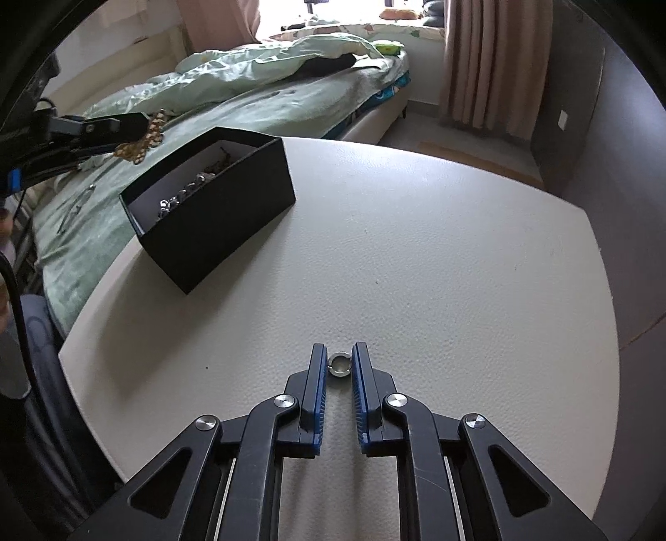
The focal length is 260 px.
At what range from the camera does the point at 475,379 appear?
0.359ft

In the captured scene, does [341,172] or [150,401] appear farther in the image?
[341,172]

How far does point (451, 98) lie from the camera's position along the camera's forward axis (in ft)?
3.48

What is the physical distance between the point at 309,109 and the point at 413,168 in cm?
34.5

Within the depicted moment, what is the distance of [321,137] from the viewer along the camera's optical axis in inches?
20.09

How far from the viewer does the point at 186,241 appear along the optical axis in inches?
5.42

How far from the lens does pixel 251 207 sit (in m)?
0.17

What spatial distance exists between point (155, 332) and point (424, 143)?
1325mm

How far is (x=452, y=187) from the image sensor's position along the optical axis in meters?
0.19

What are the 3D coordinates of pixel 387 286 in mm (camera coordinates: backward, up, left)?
(-146, 0, -29)

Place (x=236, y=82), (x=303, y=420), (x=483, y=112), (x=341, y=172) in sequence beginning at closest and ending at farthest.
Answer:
1. (x=303, y=420)
2. (x=341, y=172)
3. (x=236, y=82)
4. (x=483, y=112)

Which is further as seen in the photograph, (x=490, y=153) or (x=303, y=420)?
(x=490, y=153)

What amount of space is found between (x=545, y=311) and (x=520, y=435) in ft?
0.26

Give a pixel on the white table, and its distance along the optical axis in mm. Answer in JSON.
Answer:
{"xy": [437, 258], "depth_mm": 153}

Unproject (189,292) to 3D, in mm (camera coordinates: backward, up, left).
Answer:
(-157, -4, 102)

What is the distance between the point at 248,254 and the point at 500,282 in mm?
169

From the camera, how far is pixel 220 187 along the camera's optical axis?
0.14 metres

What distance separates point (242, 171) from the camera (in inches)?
5.62
